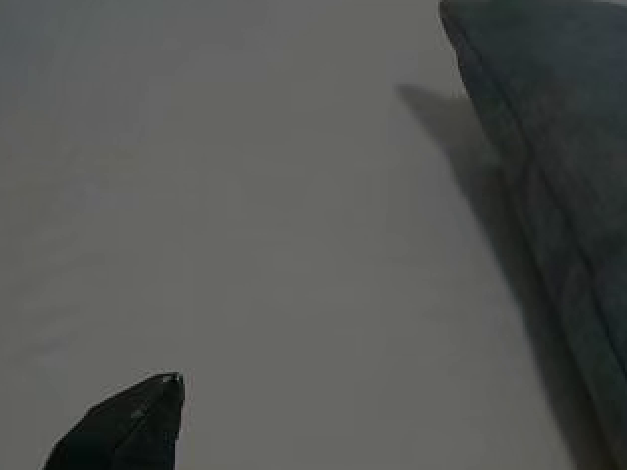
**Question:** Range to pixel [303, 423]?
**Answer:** 40.0 cm

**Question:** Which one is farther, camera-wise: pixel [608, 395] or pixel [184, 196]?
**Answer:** Pixel [184, 196]

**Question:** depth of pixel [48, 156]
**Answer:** 54.8 cm

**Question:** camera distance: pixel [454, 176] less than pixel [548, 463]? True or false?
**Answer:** False

